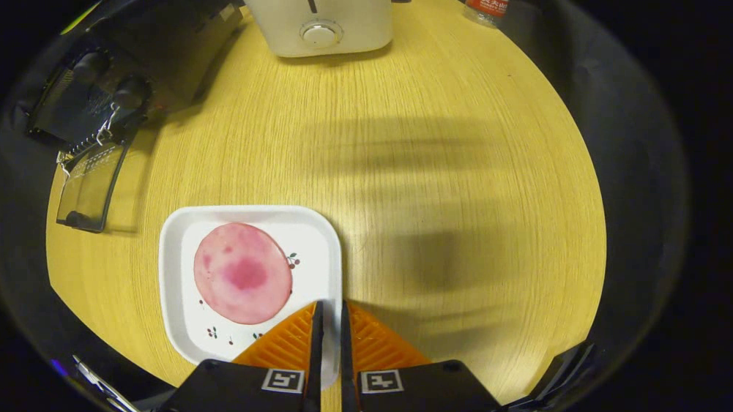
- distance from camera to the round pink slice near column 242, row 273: 141 millimeters.
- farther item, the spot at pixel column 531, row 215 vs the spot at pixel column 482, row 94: The spot at pixel column 482, row 94.
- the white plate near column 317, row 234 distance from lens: 151 millimeters.
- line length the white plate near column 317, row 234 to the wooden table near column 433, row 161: 99 millimeters.
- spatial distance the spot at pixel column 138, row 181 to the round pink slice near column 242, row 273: 196 millimeters.
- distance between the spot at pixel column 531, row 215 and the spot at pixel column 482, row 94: 130 millimeters.
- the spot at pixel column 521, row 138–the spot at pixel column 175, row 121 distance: 365 millimeters.
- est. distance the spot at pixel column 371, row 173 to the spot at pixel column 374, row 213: 31 millimeters.
